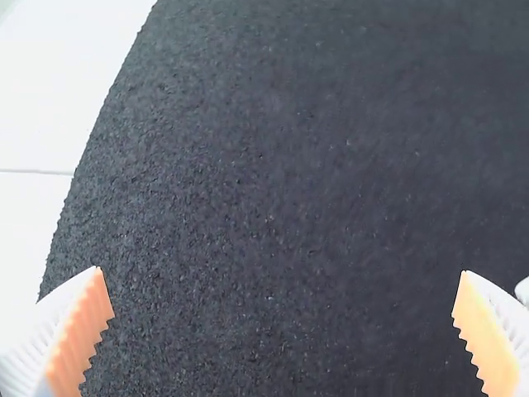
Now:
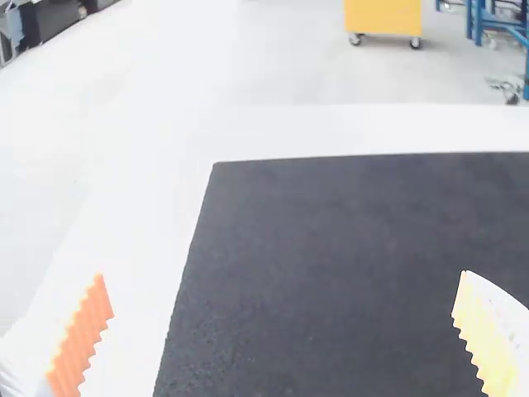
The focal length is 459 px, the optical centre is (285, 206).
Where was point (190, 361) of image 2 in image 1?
[169, 62]
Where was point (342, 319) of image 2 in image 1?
[410, 20]
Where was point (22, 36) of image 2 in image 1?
out of view
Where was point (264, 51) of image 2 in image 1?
out of view
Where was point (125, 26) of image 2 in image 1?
out of view
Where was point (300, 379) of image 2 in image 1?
[348, 87]
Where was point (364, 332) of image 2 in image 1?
[445, 41]
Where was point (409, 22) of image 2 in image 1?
out of view
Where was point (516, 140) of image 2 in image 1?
out of view
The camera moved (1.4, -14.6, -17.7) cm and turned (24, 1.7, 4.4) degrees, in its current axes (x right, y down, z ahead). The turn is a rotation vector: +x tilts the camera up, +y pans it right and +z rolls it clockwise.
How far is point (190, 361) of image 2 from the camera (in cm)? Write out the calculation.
In image 1: (169, 62)
Lens distortion: too large to triangulate
Depth ≈ 50.1 cm
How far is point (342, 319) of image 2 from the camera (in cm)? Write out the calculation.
In image 1: (410, 20)
Lens distortion: too large to triangulate
Depth ≈ 53.4 cm
